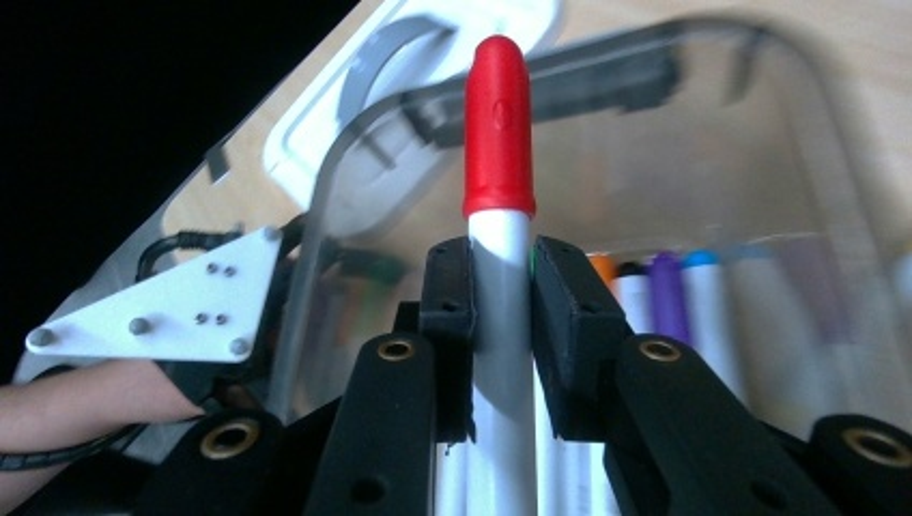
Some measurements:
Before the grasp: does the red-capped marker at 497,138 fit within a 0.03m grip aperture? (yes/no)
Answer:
Yes.
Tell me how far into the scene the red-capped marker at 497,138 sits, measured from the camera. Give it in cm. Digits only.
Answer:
10.7
